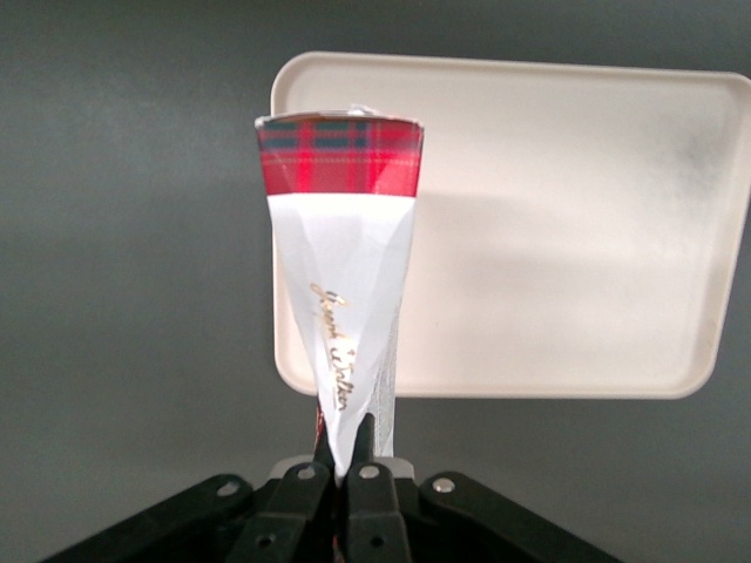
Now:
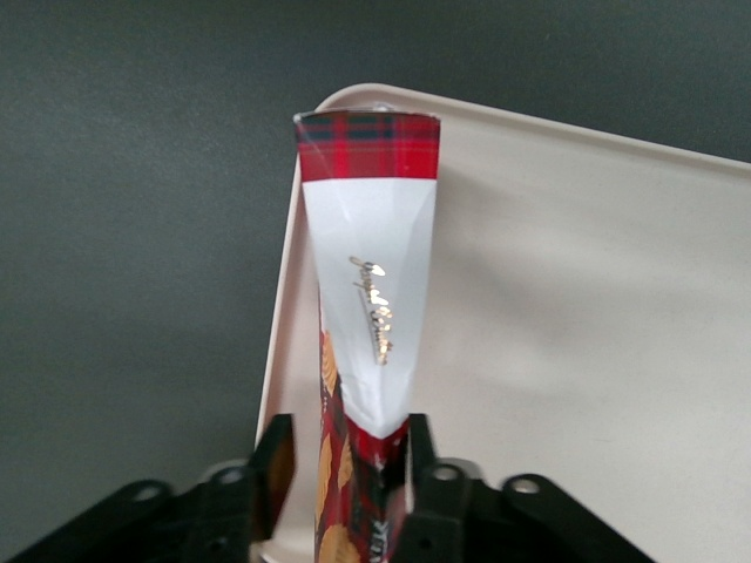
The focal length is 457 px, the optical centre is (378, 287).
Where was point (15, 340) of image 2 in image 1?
[108, 261]
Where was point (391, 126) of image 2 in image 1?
moved
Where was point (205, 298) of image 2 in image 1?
[225, 214]
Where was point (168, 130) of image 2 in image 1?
[185, 106]
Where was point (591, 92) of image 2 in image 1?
[455, 35]
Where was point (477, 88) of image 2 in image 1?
[379, 46]
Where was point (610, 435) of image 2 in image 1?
[514, 272]
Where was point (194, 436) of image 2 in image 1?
[231, 312]
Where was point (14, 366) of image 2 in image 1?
[109, 279]
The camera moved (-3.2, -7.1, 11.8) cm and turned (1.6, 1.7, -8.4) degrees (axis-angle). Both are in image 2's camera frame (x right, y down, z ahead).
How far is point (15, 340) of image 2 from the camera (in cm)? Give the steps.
Same point in image 1: (108, 261)
Lens distortion: small
Without the rotation = (108, 261) rotated by (-1.6, -1.7, 8.4) degrees = (96, 233)
Shift in y = 233 - 340 = -107 px
Pixels from centre = 233 - 287 = -54 px
Depth = (focal length × move down - pixels from centre × move ahead) / shift = (457 × (-7.1) - (-54) × 11.8) / (-107) = (-3244.7 - (-637.2)) / (-107) = -2607.5 / (-107) = 24.4 cm
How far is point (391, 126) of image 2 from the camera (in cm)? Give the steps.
Same point in image 1: it moved, so can't triangulate
Estimated depth ≈ 12.2 cm
